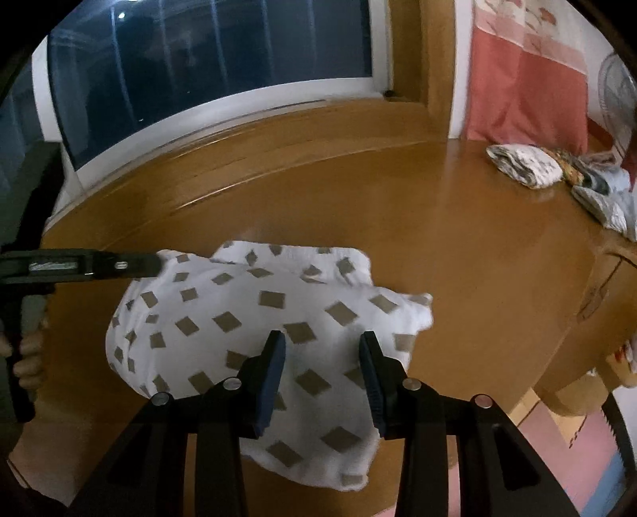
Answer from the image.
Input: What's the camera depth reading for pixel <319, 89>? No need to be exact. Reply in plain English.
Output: Roughly 16 in from the viewpoint.
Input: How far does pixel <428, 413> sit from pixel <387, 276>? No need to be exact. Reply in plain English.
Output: About 7 in.
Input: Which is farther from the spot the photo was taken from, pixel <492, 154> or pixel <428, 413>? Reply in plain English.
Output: Pixel <492, 154>.
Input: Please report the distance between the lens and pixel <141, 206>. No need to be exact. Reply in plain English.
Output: Approximately 11 in.
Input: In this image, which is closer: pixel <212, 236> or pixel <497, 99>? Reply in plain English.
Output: Pixel <212, 236> is closer to the camera.
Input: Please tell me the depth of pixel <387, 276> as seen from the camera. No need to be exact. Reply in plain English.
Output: The depth is 9 in.
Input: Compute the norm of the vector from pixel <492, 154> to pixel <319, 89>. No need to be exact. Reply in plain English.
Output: Somewhere around 15 in.
